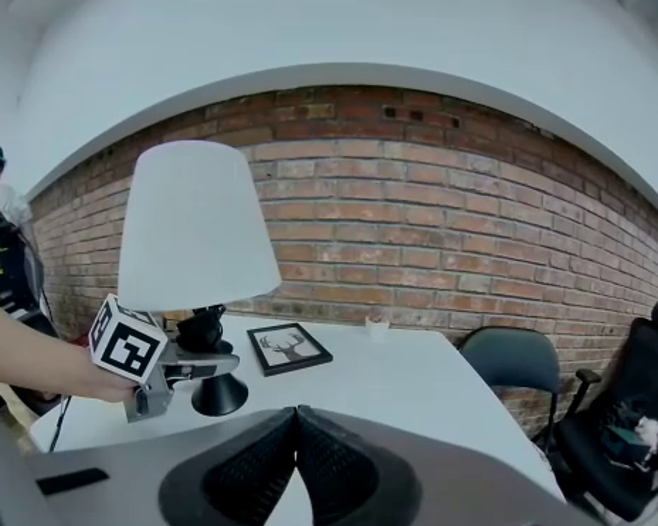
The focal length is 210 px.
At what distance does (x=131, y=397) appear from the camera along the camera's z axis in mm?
163

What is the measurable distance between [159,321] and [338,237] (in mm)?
483

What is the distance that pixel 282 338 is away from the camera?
0.511 metres

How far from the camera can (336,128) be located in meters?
0.572

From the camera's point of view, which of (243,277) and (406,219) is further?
(406,219)

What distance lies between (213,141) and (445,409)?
90.2 centimetres

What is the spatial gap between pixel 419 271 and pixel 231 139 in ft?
2.234

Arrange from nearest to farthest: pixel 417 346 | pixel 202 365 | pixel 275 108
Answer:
pixel 202 365 → pixel 417 346 → pixel 275 108

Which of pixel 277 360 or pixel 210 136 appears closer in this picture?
pixel 277 360

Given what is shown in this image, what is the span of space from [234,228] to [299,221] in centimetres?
41.1

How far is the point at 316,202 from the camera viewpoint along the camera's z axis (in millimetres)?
602

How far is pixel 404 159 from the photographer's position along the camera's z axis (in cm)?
57.4

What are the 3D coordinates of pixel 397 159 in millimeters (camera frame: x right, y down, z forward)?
(191, -287, 575)

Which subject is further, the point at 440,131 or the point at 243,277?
the point at 440,131

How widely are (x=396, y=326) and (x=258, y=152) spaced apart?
2.178 ft

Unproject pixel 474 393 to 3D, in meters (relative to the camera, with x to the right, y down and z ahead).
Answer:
(0.296, 0.241, 0.337)

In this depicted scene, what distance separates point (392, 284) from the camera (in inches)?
24.30

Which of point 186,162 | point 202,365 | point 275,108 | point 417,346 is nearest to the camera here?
point 186,162

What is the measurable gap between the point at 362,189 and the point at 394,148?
149 mm

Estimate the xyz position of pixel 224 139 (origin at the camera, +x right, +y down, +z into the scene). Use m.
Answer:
(-0.308, -0.395, 0.589)

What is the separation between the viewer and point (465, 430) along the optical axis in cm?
25.0

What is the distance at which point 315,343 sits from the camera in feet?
1.603

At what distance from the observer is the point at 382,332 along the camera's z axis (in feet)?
1.839
